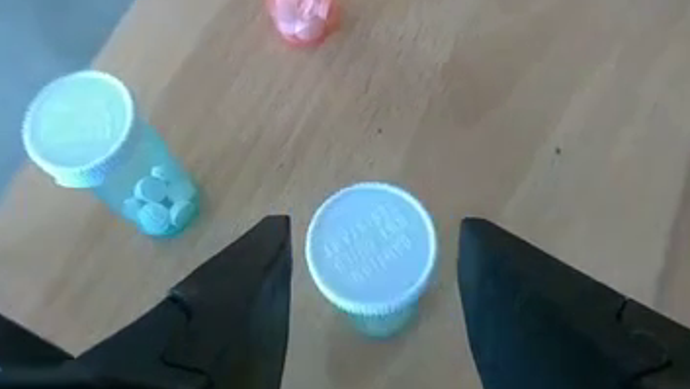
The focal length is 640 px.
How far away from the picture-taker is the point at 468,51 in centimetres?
20.8

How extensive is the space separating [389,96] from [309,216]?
0.047 metres

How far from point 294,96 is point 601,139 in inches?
3.84

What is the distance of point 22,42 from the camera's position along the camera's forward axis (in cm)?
139.9

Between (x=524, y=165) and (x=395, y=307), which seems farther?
(x=524, y=165)

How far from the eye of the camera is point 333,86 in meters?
0.208

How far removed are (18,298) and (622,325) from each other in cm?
17.7

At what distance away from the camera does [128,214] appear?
0.591 ft

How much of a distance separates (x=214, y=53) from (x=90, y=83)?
0.076 m

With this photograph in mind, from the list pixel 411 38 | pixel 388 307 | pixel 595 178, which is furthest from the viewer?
pixel 411 38

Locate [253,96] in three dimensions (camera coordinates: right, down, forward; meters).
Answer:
(-0.031, -0.033, 0.209)

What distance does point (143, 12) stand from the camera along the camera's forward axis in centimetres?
22.4

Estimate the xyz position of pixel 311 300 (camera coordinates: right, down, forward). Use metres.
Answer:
(-0.010, 0.030, 0.186)

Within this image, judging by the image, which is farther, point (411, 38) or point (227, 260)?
point (411, 38)

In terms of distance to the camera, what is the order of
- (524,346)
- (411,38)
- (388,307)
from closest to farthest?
1. (524,346)
2. (388,307)
3. (411,38)

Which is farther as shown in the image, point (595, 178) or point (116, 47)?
point (116, 47)

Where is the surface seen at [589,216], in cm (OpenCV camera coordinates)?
(7.1, 0.6, 18.8)

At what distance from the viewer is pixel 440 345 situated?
17.9cm

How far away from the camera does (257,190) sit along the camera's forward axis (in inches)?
7.79

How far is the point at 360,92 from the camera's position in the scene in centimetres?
20.6

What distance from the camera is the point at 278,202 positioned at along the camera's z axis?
0.196 metres

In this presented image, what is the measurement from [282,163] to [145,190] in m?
0.046

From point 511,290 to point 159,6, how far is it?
184 millimetres
